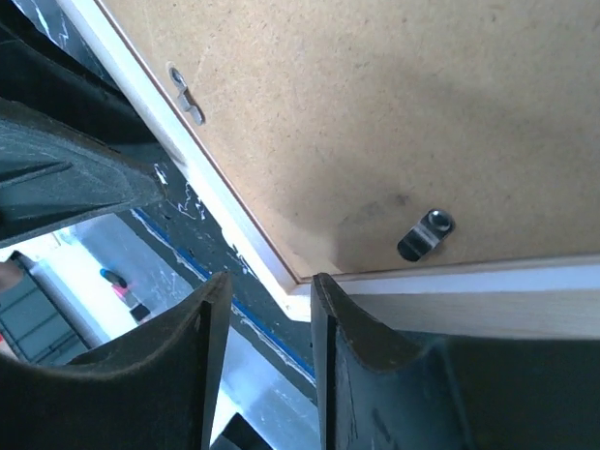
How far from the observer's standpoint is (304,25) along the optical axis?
0.328 feet

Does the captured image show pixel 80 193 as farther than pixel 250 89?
Yes

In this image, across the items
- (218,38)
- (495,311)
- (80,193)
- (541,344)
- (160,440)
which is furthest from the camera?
(80,193)

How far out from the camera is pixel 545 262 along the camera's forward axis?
0.296ft

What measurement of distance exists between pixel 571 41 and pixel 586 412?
0.200ft

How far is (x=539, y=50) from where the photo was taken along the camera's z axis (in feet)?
0.234

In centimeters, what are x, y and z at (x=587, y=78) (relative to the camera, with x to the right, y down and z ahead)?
(4.7, -2.4, 6.9)

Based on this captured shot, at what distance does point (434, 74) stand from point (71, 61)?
159 mm

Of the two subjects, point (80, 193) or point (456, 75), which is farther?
point (80, 193)

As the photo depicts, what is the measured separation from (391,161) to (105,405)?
8.2cm

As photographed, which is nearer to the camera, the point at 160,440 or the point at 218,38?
the point at 160,440

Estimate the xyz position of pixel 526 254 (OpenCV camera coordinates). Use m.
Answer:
(0.050, 0.006, 0.094)

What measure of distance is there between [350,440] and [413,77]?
71 mm

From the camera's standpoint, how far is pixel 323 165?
0.413 ft

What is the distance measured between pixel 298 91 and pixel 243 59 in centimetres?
2.2

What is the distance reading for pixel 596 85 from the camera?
6.8cm

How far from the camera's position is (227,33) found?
0.121 m

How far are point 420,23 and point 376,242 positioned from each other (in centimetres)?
6.4

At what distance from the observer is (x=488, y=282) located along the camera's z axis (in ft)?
0.329

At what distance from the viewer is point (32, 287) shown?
2240mm

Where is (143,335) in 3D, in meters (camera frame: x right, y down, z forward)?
(-0.033, 0.023, 0.086)

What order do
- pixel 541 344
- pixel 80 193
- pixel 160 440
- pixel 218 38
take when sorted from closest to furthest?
1. pixel 541 344
2. pixel 160 440
3. pixel 218 38
4. pixel 80 193

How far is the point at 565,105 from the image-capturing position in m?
0.072
